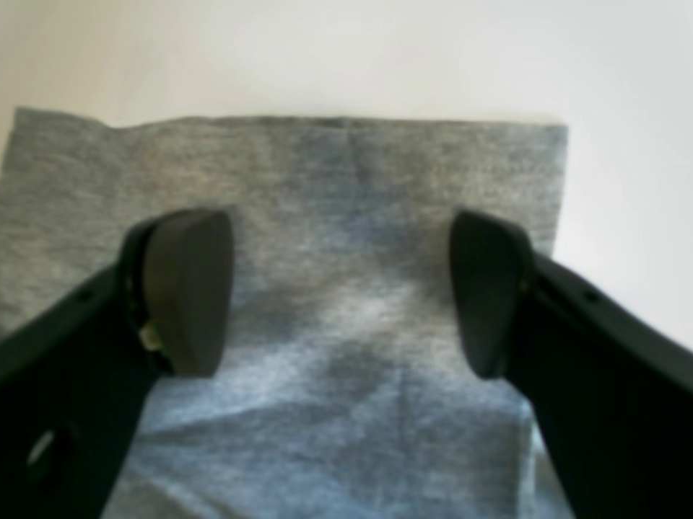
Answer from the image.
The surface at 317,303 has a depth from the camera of ten centimetres.
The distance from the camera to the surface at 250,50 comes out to thirteen centimetres.
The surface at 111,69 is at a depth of thirteen centimetres.
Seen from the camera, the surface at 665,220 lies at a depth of eleven centimetres.
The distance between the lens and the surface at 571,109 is eleven centimetres.
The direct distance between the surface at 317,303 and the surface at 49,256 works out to eight centimetres.
